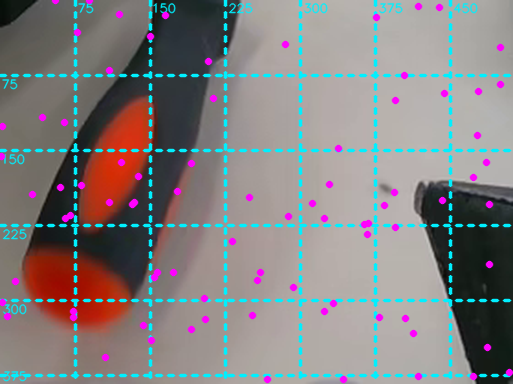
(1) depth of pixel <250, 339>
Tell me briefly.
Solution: I'd estimate 0.158 m.
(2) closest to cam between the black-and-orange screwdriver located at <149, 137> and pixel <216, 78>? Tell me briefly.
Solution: The black-and-orange screwdriver located at <149, 137> sits closer.
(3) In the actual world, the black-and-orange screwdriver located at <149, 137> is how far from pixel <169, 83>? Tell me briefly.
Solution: 0.018 m or so.
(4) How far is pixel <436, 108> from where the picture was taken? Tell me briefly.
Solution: I'd estimate 0.202 m.
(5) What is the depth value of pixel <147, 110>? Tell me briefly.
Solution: Close to 0.157 m.
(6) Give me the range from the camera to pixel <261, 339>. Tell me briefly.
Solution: Roughly 0.158 m.
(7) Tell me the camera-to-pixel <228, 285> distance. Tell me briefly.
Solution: 0.164 m, roughly.
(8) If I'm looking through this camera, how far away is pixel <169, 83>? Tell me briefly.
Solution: Around 0.165 m.
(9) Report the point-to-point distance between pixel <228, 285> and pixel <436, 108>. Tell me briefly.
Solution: I'd say 0.079 m.
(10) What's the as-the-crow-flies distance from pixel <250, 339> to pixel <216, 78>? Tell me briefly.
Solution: 0.073 m
